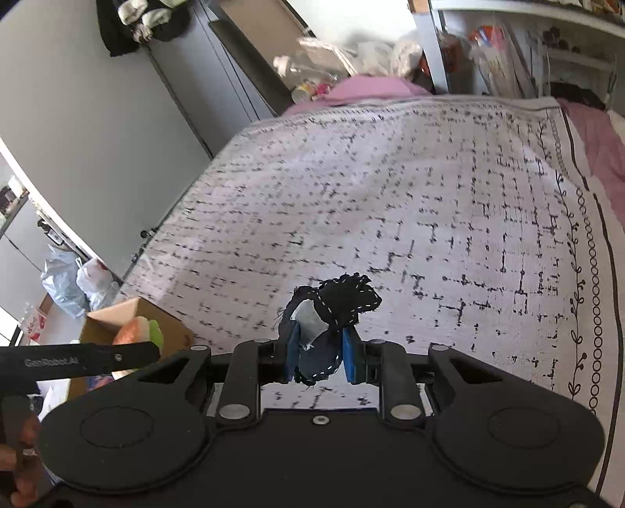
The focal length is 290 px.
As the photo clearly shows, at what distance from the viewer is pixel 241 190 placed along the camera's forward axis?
0.524 m

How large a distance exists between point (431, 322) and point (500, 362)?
0.074 m

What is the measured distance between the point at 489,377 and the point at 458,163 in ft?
1.171

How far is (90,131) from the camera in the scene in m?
0.983

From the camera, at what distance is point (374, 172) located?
16.07 inches

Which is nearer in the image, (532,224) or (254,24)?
(532,224)

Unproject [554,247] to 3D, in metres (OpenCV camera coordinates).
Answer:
(0.247, -0.010, 0.235)

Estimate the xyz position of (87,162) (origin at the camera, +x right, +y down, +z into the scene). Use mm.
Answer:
(-1122, -457, 1011)

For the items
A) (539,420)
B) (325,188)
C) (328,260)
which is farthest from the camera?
(325,188)

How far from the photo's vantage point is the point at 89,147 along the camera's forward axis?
3.280ft

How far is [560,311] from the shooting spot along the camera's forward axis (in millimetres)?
199

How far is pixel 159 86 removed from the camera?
4.140 ft

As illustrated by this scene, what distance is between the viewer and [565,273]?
21.5 cm

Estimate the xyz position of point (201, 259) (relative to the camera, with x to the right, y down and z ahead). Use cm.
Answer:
(-18.8, 0.3, 43.4)

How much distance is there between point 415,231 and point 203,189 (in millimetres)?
457

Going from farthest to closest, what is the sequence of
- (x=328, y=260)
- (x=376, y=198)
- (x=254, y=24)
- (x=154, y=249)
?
(x=254, y=24)
(x=154, y=249)
(x=376, y=198)
(x=328, y=260)

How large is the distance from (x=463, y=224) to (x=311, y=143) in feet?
1.151

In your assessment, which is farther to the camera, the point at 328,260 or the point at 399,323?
the point at 328,260

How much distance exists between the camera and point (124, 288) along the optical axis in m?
0.462

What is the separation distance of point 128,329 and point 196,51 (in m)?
1.471

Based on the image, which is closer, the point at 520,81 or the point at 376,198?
the point at 376,198

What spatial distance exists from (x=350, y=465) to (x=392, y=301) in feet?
0.777

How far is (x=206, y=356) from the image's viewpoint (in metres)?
0.084
